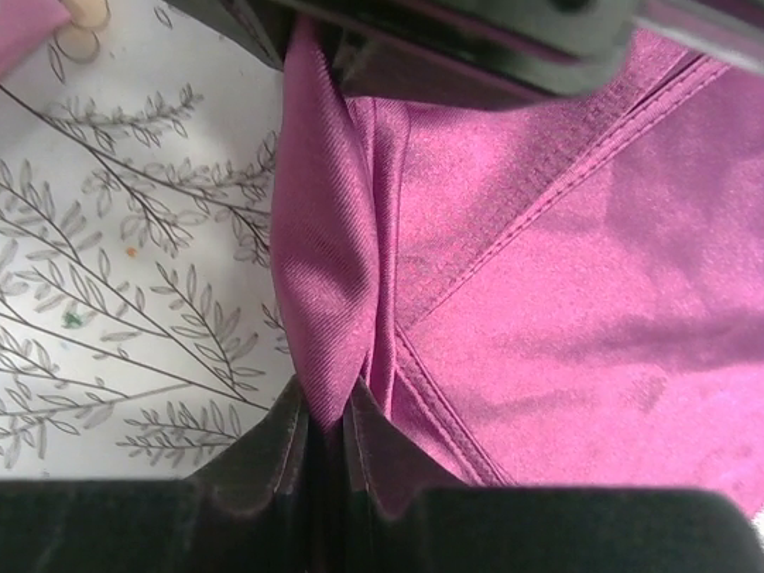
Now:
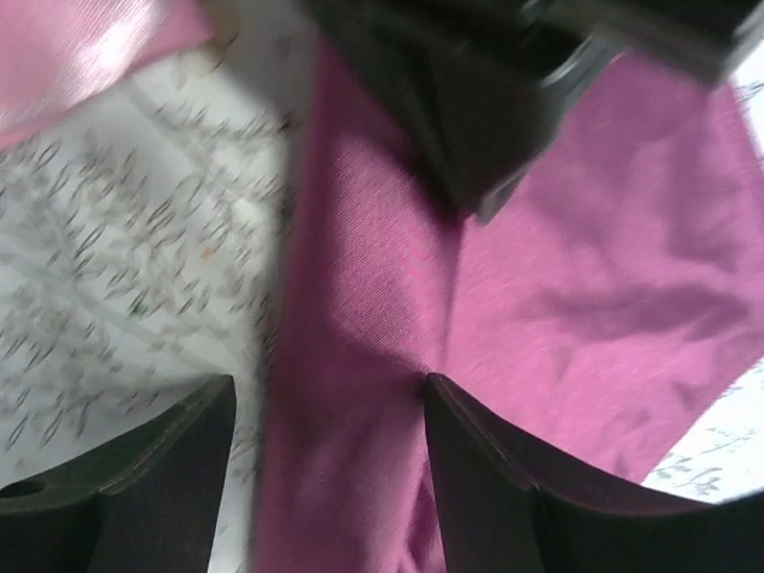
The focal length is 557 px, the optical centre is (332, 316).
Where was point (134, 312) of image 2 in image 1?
[68, 325]
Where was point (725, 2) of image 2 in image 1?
moved
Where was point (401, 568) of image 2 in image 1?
hidden
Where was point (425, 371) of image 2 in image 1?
moved
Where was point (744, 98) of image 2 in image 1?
out of view
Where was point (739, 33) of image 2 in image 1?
moved
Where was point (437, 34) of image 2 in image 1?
moved
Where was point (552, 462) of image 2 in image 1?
on the gripper
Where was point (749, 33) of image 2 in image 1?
moved
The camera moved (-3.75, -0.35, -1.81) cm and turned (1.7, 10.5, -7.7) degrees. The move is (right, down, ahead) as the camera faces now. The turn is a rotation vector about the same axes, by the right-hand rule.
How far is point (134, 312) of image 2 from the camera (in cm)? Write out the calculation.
Match in image 1: (68, 325)
Lens distortion: small
With the camera's turn undone = (68, 325) rotated by (-1.7, -10.5, 7.7) degrees = (-70, 297)
Disparity in x = -70 - 134 = -204 px
Pixels from centre = -70 - 332 = -402 px
Depth = (focal length × move right - pixels from centre × move ahead) / disparity = (557 × (-3.75) - (-402) × (-1.81)) / (-204) = (-2088.75 - 727.62) / (-204) = -2816.37 / (-204) = 13.8 cm
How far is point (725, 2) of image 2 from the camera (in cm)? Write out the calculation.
Match in image 1: it moved, so can't triangulate
Depth ≈ 4.9 cm
